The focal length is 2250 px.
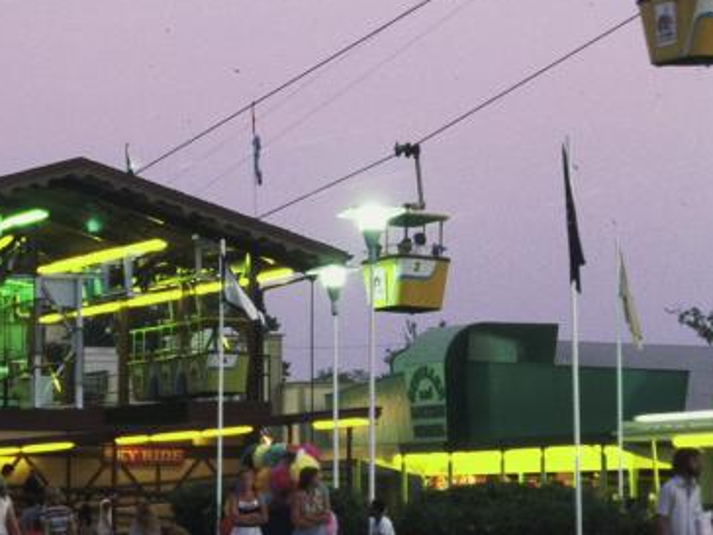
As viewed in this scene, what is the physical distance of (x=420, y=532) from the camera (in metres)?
34.2

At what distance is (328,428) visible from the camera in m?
56.8

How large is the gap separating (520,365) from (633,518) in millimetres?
22358

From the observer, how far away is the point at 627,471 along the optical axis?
4921 cm

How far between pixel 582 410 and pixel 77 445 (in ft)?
37.9

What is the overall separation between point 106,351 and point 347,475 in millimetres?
6849

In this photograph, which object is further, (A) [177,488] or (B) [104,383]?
(B) [104,383]

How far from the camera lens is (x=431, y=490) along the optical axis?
121 ft

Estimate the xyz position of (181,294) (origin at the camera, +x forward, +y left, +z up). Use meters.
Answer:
(51.28, 3.99, -0.63)

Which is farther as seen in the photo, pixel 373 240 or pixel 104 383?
pixel 104 383

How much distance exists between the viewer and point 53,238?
170ft

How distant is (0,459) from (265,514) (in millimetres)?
26267

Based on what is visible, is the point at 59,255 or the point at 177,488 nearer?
the point at 177,488

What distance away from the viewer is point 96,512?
51.1 metres

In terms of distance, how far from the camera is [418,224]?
4363 centimetres

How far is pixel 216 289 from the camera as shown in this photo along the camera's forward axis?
50.5m

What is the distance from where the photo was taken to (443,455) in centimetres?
5265

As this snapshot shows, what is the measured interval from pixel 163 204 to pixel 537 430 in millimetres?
11450

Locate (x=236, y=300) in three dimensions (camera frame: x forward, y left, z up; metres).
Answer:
(50.12, 2.68, -0.74)

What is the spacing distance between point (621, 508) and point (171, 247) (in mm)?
20540

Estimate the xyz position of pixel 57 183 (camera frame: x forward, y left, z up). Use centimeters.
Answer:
(4604, 613, 173)
